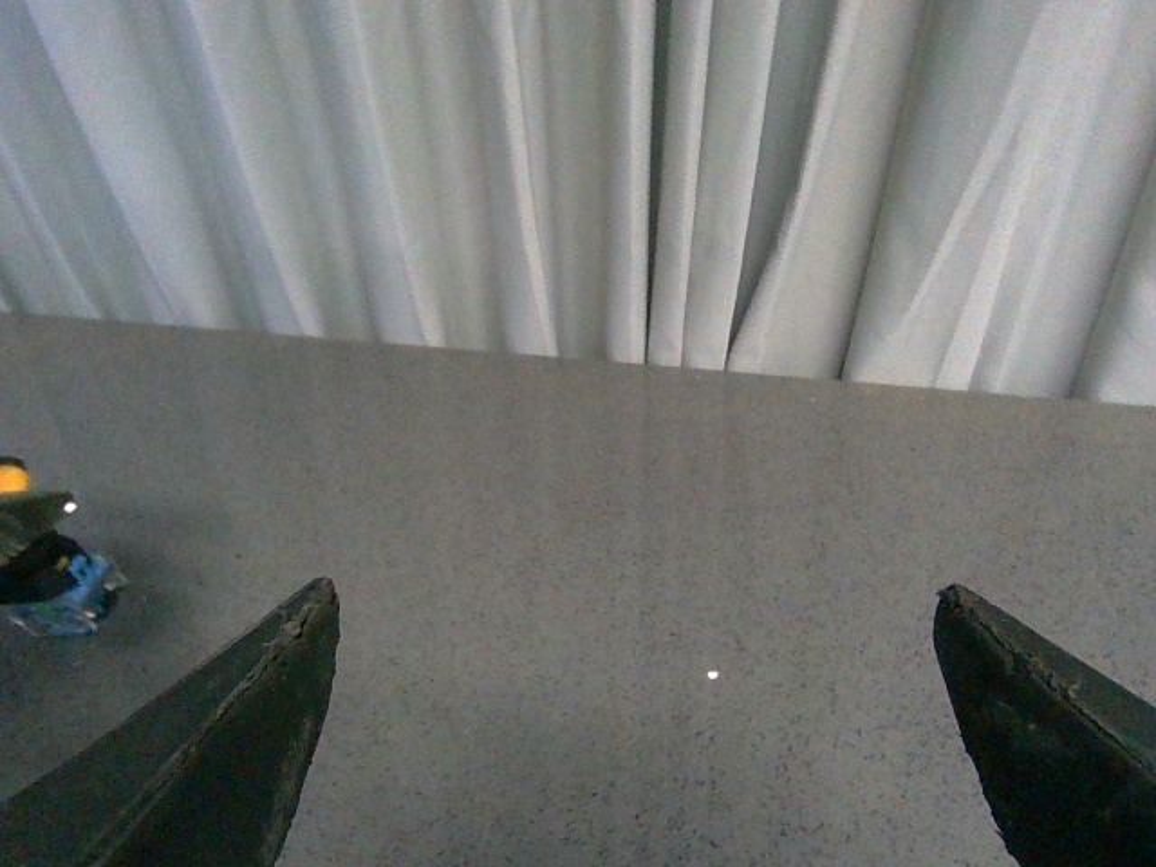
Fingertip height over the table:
0.232 m
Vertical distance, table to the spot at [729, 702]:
0.000 m
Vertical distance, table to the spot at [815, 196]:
0.163 m
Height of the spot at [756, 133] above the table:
0.211 m
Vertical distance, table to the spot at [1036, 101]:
0.234 m
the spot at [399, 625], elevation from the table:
0.000 m
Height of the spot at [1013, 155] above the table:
0.200 m
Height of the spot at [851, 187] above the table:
0.167 m
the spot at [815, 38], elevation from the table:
0.270 m
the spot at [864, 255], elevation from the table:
0.113 m
